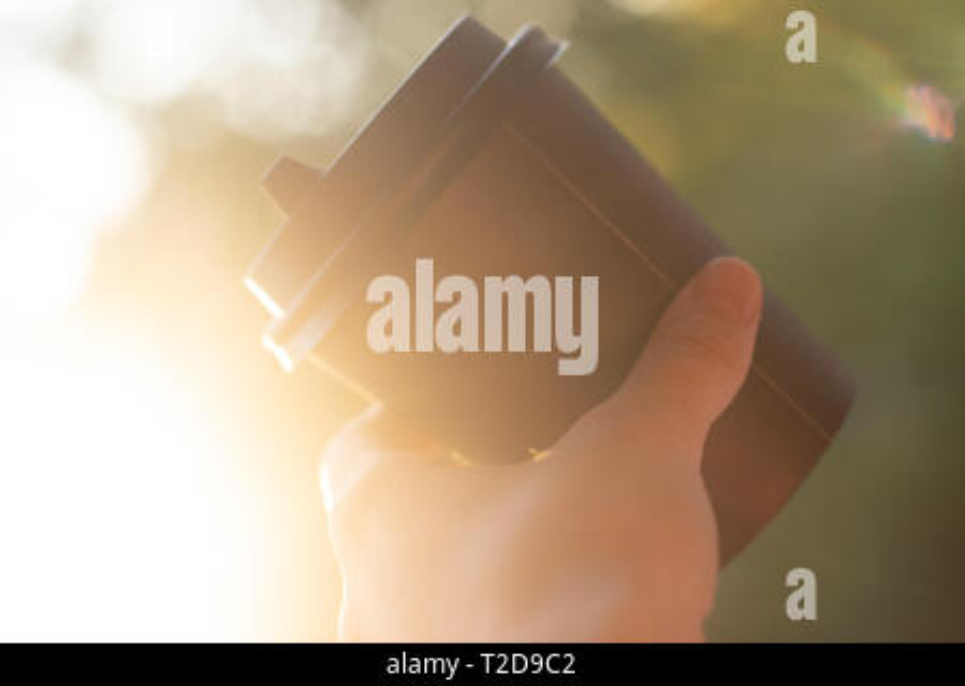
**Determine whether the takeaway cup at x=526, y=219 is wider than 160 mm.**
nope

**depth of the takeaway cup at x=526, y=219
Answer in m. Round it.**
0.29 m

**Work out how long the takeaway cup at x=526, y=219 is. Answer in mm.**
130 mm

